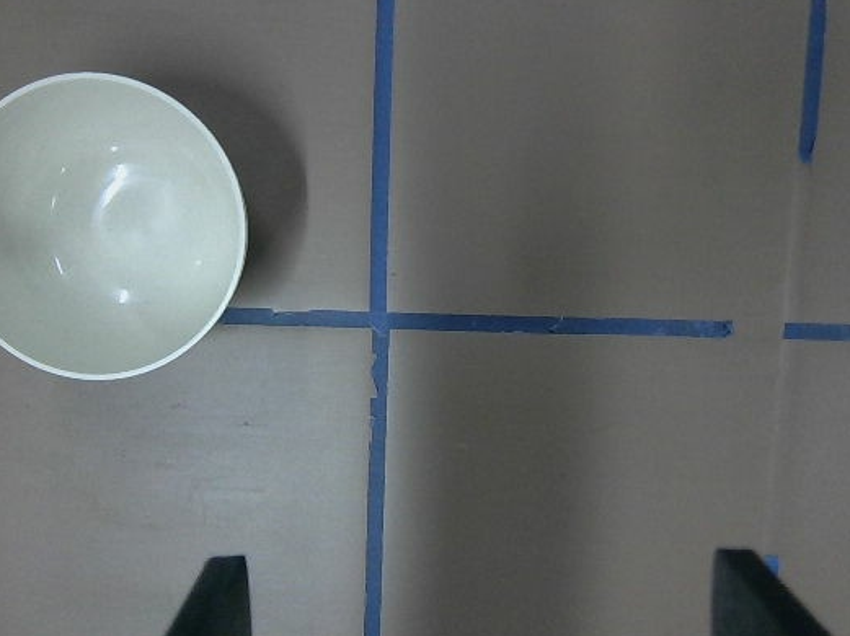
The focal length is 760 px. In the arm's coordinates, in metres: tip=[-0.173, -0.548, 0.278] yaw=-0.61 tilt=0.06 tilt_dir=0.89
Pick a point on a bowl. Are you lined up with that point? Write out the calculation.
Bowl: at (95, 211)
Where the gripper would land: (440, 366)
Gap right in the image ≈ -0.199 m
Gap up in the image ≈ 0.096 m
Image right, in the arm's axes = (cos(yaw), sin(yaw)) = (cos(-0.61), sin(-0.61)) = (0.820, -0.573)
Image up, in the arm's axes = (-sin(yaw), cos(yaw)) = (0.573, 0.820)
Move = gap right · image right + gap up · image up = -0.199 · (0.820, -0.573) + 0.096 · (0.573, 0.820) = (-0.108, 0.193) m
New position = tip + move = (-0.173, -0.548) + (-0.108, 0.193) = (-0.281, -0.355) m
Distance to move = √((-0.108)² + 0.193²) = 0.221 m
Lined up (within 0.02 m)? 0.221 ≥ 0.02, so no
